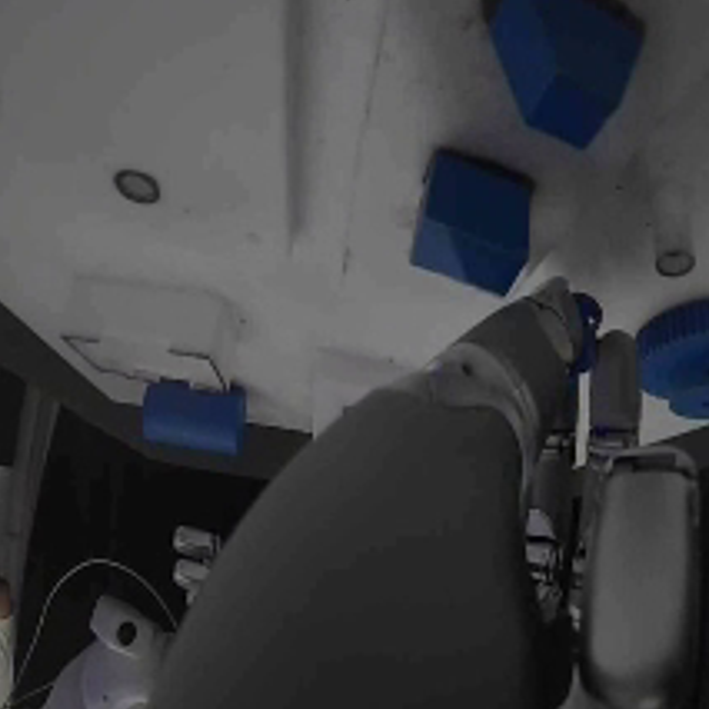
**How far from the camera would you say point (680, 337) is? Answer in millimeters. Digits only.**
123

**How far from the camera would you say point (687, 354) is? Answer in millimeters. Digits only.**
126

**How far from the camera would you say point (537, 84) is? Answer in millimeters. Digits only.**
53

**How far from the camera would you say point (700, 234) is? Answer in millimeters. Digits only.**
97

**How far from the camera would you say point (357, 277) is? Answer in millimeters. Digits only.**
137

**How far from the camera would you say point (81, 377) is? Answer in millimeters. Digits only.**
343

